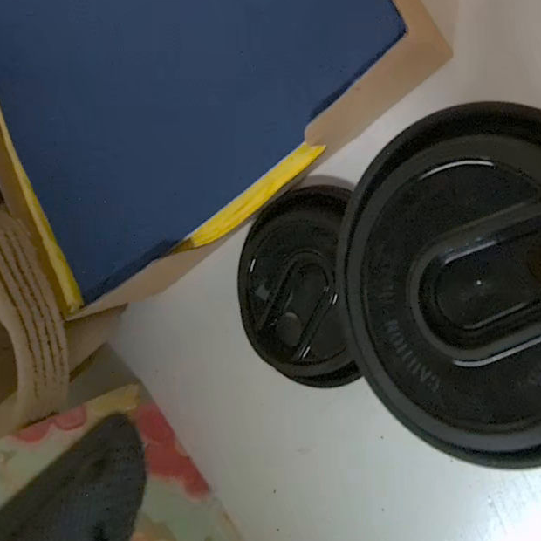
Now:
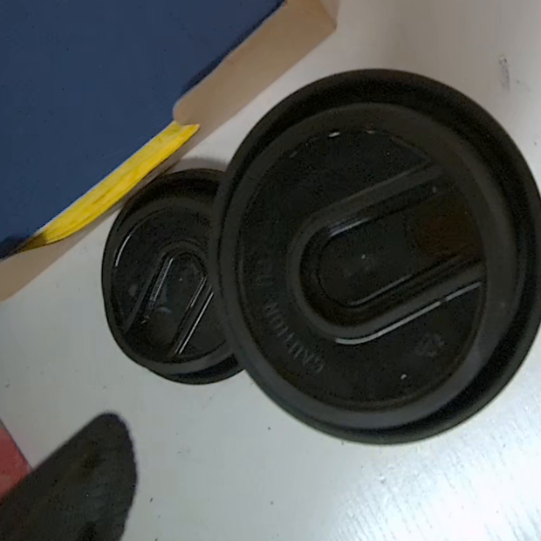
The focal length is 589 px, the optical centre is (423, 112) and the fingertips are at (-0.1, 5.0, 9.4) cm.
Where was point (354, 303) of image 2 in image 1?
[470, 327]
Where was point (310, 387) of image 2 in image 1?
[426, 404]
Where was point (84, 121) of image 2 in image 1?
[228, 140]
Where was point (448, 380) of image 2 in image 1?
out of view
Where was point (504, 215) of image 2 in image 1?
out of view
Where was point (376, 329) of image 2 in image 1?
[491, 354]
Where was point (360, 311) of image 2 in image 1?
[476, 334]
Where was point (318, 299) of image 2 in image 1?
[435, 320]
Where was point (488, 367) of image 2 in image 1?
out of view
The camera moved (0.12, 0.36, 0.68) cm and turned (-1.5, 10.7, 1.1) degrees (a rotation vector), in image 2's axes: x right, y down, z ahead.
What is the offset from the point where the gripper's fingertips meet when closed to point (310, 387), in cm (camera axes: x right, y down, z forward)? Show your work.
In image 1: (426, 404)
Lens distortion: small, but non-square pixels can throw off triangulation
Estimated depth ~ 13.9 cm
Right of the camera ~ -2.7 cm
Down from the camera ~ 6.1 cm
From the fingertips = (right, down, depth) - fingertips = (-2.7, 6.1, 13.9) - (-0.1, 5.0, 9.4) = (-2.6, 1.1, 4.5) cm
Between the fingers? no
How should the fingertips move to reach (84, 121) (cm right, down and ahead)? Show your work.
In image 1: (228, 140)
Lens distortion: small
With the camera's turn undone = (228, 140) rotated by (1.5, -10.7, -1.1) degrees = (97, 131)
Shift in x = 97 - 84 = 13 px
Pixels from centre = 97 - 423 = -326 px
Depth = (focal length * move right - pixels from centre * move ahead) / shift = (589 * 0.12 - (-326) * 0.68) / 13 = (70.68 - (-221.68)) / 13 = 292.36 / 13 = 22.5 cm
Right of the camera ~ -13.1 cm
Down from the camera ~ 0.3 cm
From the fingertips = (right, down, depth) - fingertips = (-13.1, 0.3, 22.5) - (-0.1, 5.0, 9.4) = (-13.0, -4.7, 13.1) cm
Between the fingers? no
